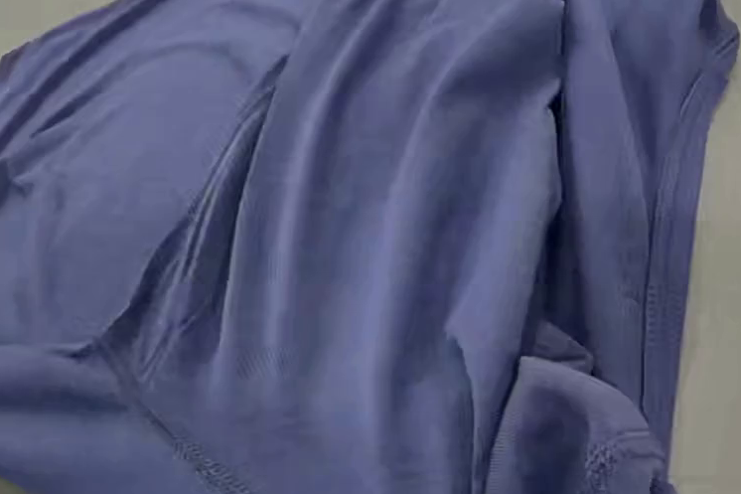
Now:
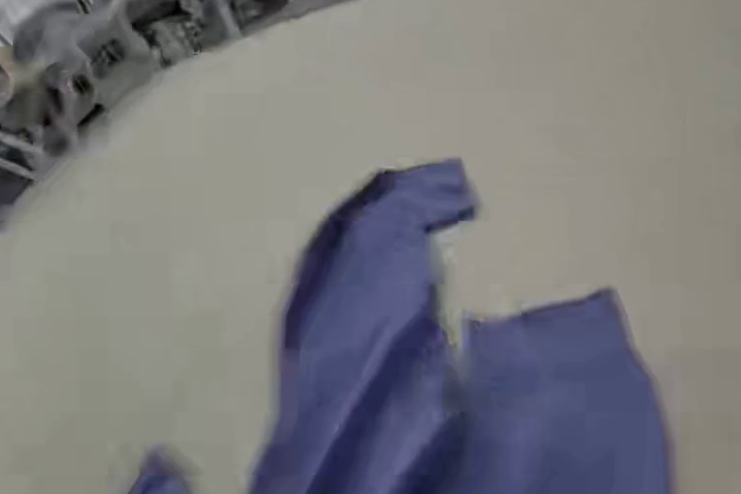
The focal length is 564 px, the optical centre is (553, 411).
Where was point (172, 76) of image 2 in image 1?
out of view
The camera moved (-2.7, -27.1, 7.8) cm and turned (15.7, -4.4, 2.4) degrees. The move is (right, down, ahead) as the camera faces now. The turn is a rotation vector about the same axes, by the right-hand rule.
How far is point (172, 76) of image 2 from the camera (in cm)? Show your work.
Match in image 1: out of view, so can't triangulate
Depth by eye ≈ 100.7 cm
